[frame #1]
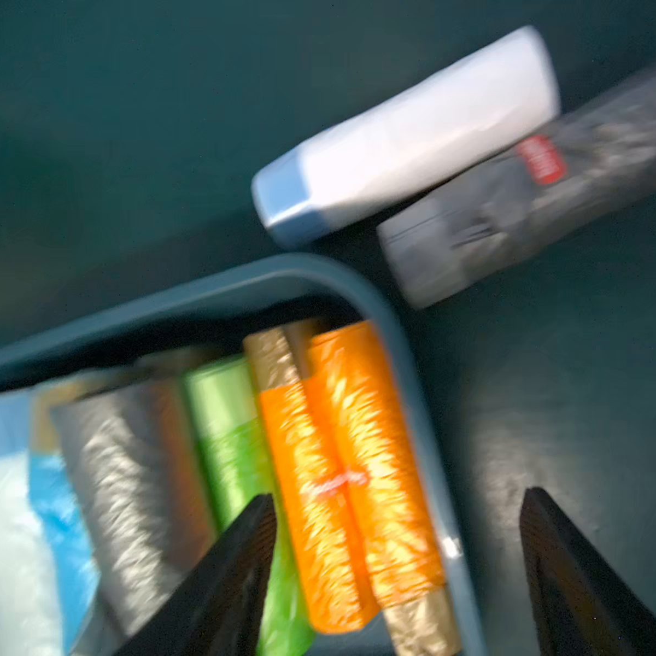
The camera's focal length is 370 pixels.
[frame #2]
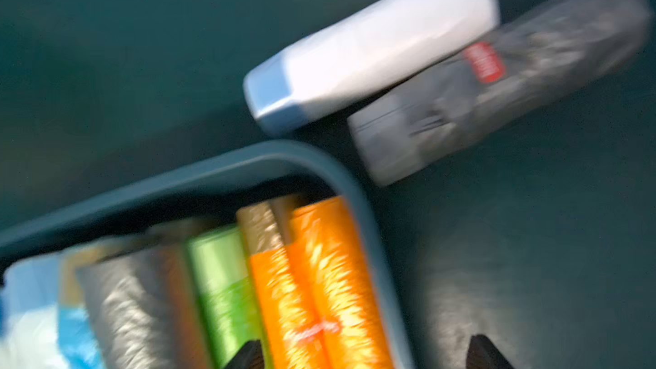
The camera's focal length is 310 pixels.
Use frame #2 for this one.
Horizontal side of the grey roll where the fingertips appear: left
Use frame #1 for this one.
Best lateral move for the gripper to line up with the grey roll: right.
